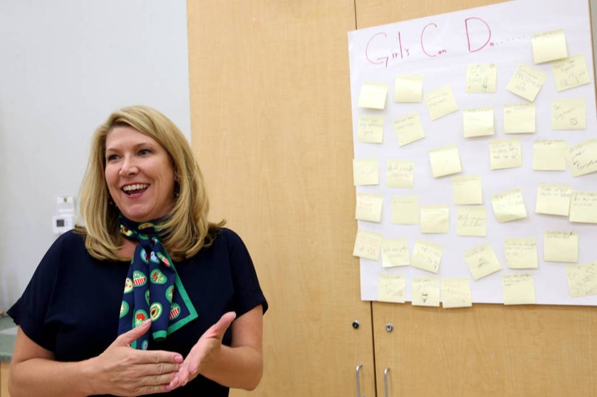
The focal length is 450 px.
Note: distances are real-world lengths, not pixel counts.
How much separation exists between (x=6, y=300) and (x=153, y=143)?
5.82 feet

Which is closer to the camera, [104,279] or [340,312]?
[104,279]

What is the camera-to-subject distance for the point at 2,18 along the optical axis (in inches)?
95.3

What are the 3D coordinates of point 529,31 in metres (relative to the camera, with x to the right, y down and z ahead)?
(0.67, -0.48, 1.30)

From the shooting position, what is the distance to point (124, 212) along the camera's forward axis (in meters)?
1.21

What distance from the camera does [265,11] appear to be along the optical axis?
1.62 metres

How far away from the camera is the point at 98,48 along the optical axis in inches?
86.2

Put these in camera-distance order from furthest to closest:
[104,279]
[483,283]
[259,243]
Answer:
[259,243], [483,283], [104,279]

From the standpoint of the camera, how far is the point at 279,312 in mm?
1585

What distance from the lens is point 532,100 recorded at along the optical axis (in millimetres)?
1296

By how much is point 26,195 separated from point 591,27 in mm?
2547

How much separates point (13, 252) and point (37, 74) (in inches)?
37.1

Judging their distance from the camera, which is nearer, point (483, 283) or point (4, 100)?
point (483, 283)

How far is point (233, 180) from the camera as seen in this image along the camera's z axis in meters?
1.67

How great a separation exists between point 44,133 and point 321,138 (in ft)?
5.25

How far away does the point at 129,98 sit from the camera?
2127 mm

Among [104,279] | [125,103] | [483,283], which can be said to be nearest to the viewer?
[104,279]

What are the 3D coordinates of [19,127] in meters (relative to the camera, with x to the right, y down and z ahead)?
(-1.48, -0.37, 2.39)

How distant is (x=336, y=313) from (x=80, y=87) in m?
1.69

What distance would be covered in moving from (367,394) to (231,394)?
53cm

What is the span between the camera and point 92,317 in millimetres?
1085

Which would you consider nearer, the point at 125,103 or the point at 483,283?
the point at 483,283

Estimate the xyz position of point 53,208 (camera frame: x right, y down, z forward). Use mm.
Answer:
(-1252, 53, 2312)
